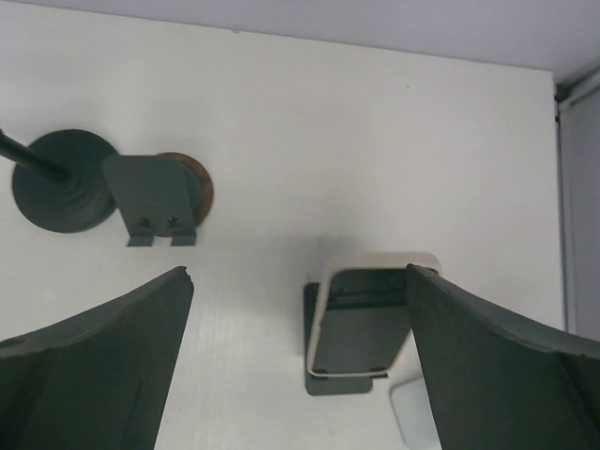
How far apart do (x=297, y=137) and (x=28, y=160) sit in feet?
0.850

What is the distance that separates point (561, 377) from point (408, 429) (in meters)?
0.371

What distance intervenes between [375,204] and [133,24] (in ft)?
1.157

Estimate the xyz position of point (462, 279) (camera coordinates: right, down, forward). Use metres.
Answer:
(0.182, 0.061, 0.409)

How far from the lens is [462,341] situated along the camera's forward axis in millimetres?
96

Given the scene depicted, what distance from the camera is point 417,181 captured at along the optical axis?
42.5cm

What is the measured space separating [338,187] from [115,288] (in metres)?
0.261

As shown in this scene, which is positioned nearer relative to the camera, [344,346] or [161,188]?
[344,346]

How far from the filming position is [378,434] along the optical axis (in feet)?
1.226

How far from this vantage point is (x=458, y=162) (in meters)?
0.434

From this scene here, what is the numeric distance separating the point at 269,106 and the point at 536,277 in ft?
1.198

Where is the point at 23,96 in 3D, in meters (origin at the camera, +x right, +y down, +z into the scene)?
(-0.306, -0.142, 0.406)

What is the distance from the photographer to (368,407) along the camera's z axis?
0.378 meters

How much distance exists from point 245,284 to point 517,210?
0.326 m

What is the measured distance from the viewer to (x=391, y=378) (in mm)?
383

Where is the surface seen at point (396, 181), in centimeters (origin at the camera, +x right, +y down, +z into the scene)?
(11.1, -5.0, 42.3)

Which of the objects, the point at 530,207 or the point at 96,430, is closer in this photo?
the point at 96,430

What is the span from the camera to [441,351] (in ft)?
0.360

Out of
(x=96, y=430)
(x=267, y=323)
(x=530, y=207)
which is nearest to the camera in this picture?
(x=96, y=430)

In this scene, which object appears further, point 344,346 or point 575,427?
point 344,346

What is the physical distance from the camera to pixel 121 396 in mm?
91

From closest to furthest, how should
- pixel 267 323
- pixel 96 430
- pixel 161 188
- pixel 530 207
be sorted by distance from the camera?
pixel 96 430, pixel 161 188, pixel 267 323, pixel 530 207

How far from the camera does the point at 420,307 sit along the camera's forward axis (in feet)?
0.424
